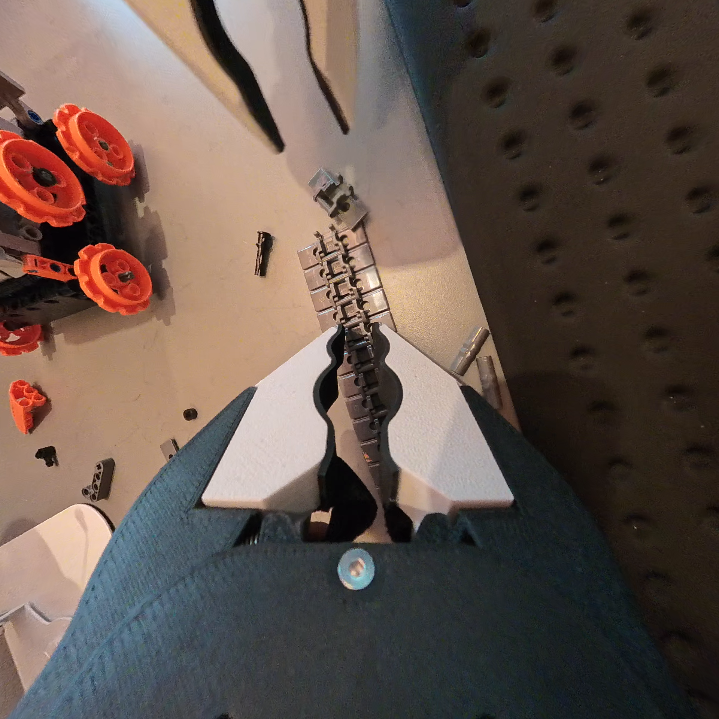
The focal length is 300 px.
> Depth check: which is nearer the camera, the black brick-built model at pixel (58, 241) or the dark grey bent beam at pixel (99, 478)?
black brick-built model
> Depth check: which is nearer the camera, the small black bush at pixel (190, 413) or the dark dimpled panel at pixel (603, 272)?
dark dimpled panel
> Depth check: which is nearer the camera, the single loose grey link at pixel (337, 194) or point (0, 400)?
single loose grey link at pixel (337, 194)
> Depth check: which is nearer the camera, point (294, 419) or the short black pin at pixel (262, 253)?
point (294, 419)
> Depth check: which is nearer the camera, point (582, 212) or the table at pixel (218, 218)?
point (582, 212)
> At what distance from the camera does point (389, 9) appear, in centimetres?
14.1
